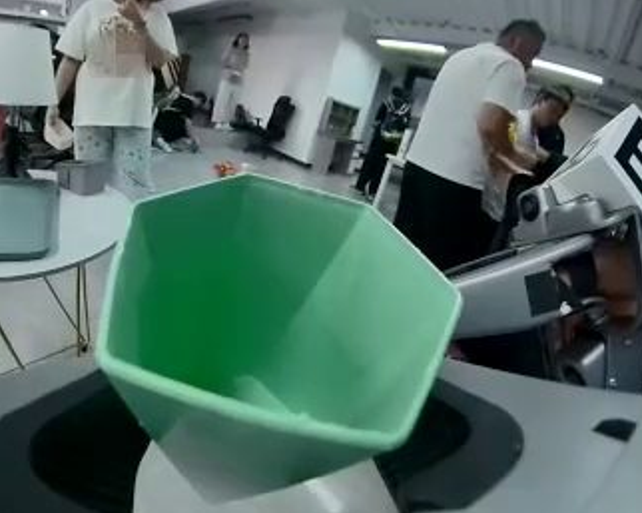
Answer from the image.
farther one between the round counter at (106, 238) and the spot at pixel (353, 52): The spot at pixel (353, 52)
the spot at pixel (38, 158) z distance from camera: 179 centimetres
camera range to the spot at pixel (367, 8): 366 centimetres
